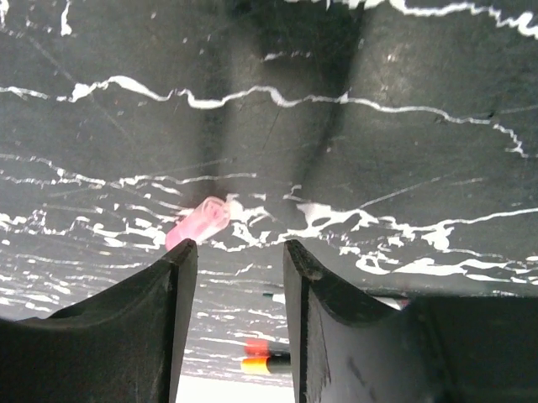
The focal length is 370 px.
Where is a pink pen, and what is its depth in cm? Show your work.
Location: (206, 222)
Endpoints: (187, 215), (207, 237)
Span in pixels = √((207 − 187)² + (237 − 215)²) = 30 px
Actual span ≈ 1.3 cm
Distance from the camera = focal length × actual span / span in pixels = 370 × 1.3 / 30 = 16.0 cm
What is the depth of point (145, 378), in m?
0.076
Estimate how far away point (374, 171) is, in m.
0.120
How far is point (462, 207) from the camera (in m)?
0.131
